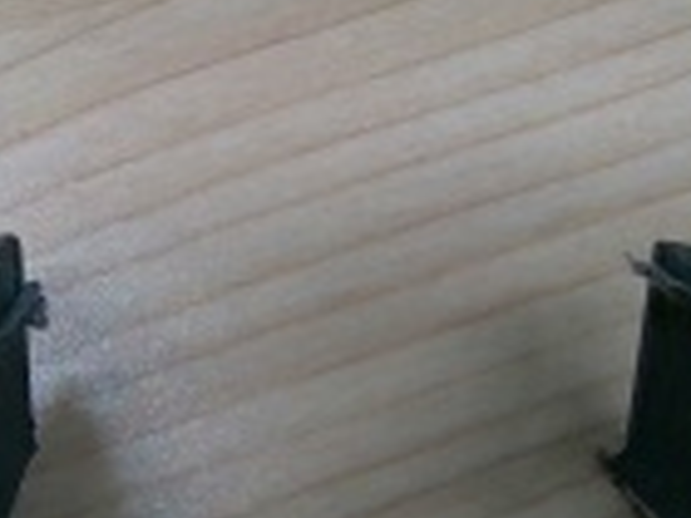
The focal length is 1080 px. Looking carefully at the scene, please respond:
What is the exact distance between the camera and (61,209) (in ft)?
0.400

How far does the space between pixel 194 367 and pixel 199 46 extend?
44 mm

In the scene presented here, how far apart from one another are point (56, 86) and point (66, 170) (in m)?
0.013

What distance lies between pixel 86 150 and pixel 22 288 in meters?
0.032

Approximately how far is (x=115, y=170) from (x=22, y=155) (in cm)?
1.2

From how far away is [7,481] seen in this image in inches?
3.46

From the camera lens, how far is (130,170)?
12.6 cm

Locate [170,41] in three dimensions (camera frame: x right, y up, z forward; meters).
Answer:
(-0.023, 0.028, 0.136)

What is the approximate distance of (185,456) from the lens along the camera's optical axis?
110 millimetres

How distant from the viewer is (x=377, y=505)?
0.360ft

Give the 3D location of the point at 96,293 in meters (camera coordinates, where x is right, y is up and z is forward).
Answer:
(-0.028, -0.004, 0.117)

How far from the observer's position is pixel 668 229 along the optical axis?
0.130m

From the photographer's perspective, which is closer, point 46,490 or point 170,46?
point 46,490

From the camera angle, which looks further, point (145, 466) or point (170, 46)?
point (170, 46)

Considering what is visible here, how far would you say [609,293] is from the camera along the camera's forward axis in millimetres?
125

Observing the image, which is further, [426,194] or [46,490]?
[426,194]

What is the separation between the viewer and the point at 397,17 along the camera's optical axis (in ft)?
0.464

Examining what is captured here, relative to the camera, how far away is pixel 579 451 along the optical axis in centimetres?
11.5

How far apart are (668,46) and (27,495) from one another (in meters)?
0.097

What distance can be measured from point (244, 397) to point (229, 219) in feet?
0.072

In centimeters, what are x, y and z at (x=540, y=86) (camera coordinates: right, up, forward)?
(2.4, 2.2, 13.8)
